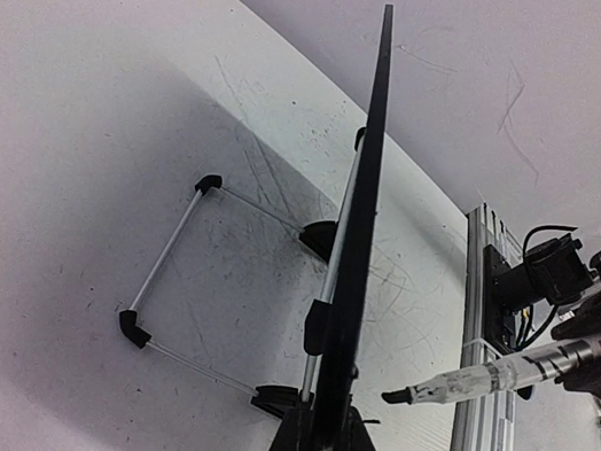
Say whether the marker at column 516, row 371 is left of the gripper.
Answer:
no
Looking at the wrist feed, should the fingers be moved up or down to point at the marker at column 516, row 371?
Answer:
up
